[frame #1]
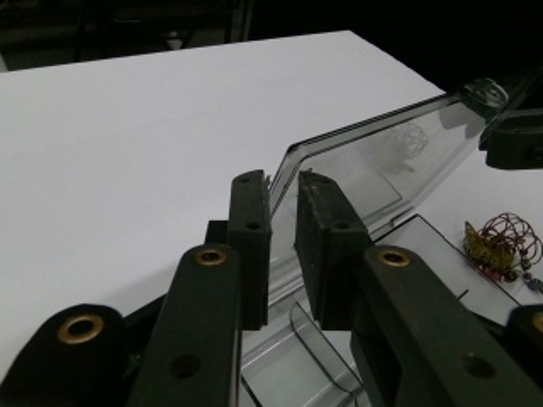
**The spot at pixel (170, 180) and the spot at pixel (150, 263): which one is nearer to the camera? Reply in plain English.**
The spot at pixel (150, 263) is closer.

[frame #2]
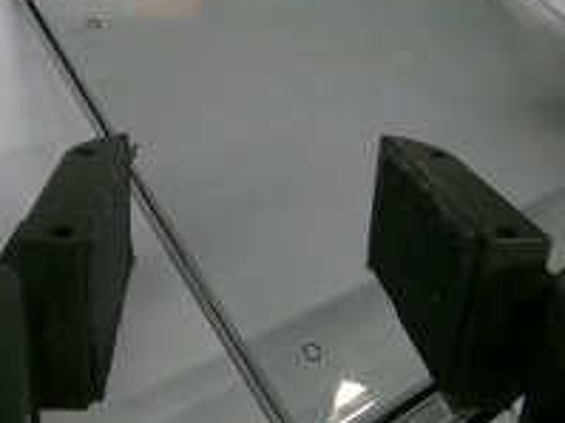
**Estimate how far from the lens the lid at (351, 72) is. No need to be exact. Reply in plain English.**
The lid at (351, 72) sits about 190 mm away.

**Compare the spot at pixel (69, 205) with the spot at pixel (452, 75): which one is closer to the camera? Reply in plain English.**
the spot at pixel (69, 205)

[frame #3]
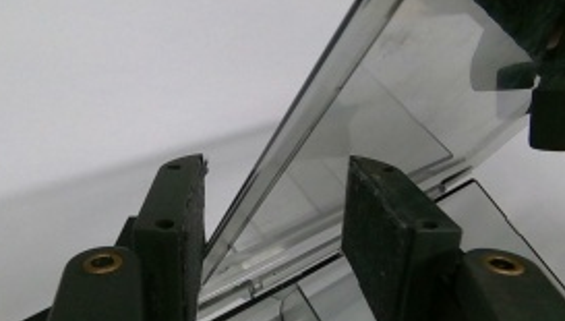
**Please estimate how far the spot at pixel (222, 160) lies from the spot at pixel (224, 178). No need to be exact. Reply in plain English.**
It comes to 11 mm.

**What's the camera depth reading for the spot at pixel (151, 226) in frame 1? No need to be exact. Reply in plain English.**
It's about 268 mm away.

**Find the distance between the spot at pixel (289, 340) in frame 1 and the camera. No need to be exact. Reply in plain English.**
Roughly 235 mm.

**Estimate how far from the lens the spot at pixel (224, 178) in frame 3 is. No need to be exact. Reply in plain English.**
226 mm from the camera.

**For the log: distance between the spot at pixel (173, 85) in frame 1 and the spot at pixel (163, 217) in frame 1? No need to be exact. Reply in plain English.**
Looks like 185 mm.

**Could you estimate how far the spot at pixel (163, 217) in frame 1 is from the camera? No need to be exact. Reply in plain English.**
Estimated at 276 mm.

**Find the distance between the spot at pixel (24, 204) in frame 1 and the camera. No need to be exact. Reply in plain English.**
Depth: 253 mm.

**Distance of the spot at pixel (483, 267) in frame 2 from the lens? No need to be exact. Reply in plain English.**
The camera is 78 mm from the spot at pixel (483, 267) in frame 2.

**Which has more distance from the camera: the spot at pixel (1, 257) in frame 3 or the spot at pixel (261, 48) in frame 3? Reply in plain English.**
The spot at pixel (261, 48) in frame 3, I'd say.

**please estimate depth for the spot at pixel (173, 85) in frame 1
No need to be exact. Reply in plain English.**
That's 396 mm.

